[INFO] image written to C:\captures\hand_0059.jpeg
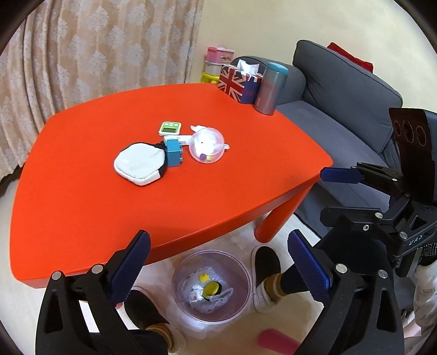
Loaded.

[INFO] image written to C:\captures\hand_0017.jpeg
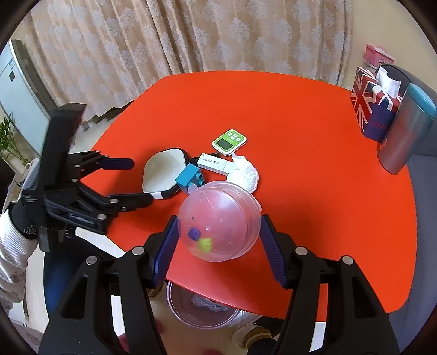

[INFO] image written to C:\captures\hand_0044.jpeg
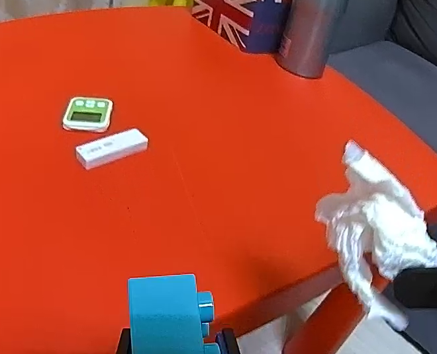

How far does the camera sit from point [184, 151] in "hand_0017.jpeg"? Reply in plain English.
Maybe 26.2 cm.

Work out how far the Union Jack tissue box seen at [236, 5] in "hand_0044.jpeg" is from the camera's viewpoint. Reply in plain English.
About 53.0 cm.

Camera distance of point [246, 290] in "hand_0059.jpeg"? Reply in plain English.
Maybe 38.5 cm.

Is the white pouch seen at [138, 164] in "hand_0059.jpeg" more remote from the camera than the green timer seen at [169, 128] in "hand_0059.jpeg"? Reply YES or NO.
NO

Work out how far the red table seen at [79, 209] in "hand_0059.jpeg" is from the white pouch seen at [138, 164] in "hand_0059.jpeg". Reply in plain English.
Just about 11.4 cm.

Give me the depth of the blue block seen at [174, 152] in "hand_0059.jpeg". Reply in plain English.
Maybe 24.4 cm.

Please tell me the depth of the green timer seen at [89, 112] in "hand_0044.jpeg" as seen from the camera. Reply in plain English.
It's about 34.7 cm away.

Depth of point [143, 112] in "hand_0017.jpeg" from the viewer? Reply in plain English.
39.6 cm or so.

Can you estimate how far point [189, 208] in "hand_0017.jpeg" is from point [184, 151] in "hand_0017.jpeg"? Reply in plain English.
Estimated: 16.8 cm.

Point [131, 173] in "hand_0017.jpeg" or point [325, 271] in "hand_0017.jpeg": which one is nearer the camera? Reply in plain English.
That's point [325, 271] in "hand_0017.jpeg".

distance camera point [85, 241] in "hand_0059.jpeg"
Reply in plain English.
About 15.1 cm.

